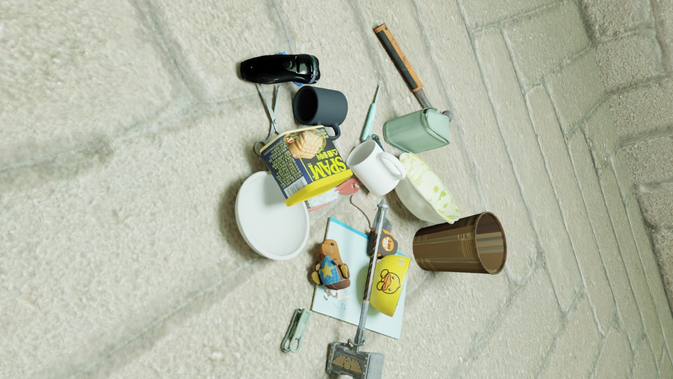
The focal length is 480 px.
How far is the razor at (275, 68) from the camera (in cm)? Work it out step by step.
Opposite edges: (239, 68), (319, 68)
Actual size across the view ≈ 14.1 cm
Apparent size = 319 − 239 = 80 px
Distance = focal length × actual size / apparent size = 480 × 14.1 / 80 = 84.6 cm
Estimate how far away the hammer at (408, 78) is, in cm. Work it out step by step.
Opposite edges: (378, 25), (450, 121)
Actual size across the view ≈ 29.1 cm
Apparent size = √((450 − 378)² + (121 − 25)²) = 120 px
Distance = focal length × actual size / apparent size = 480 × 29.1 / 120 = 116.4 cm
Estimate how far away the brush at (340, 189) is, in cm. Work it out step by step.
Opposite edges: (307, 208), (358, 182)
Actual size across the view ≈ 10.9 cm
Apparent size = √((358 − 307)² + (208 − 182)²) = 57 px
Distance = focal length × actual size / apparent size = 480 × 10.9 / 57 = 91.8 cm
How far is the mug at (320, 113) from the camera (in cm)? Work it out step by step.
Opposite edges: (292, 101), (345, 118)
Actual size across the view ≈ 10.4 cm
Apparent size = √((345 − 292)² + (118 − 101)²) = 56 px
Distance = focal length × actual size / apparent size = 480 × 10.4 / 56 = 89.1 cm
